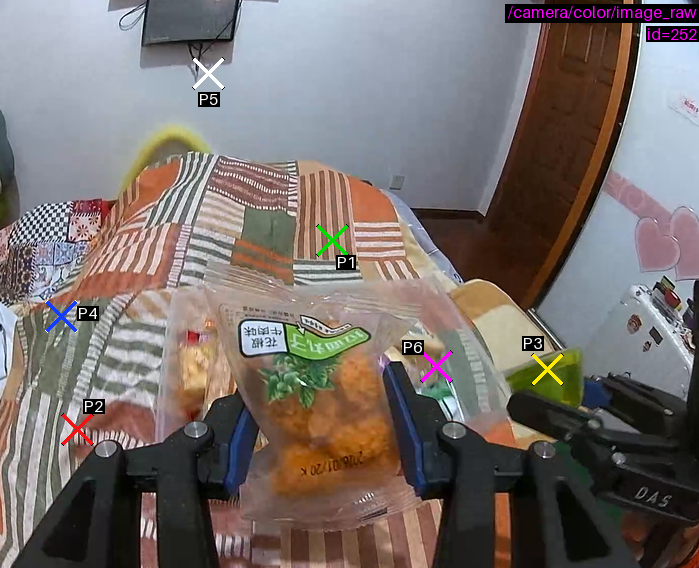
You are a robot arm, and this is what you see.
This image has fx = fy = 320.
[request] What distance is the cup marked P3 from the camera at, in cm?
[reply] around 14.0 cm
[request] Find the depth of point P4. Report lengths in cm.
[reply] around 24.5 cm
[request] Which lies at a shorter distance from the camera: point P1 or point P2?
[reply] point P2
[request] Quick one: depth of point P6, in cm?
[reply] around 26.3 cm
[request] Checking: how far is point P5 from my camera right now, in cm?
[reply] around 104.8 cm
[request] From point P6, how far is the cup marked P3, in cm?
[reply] around 13.0 cm
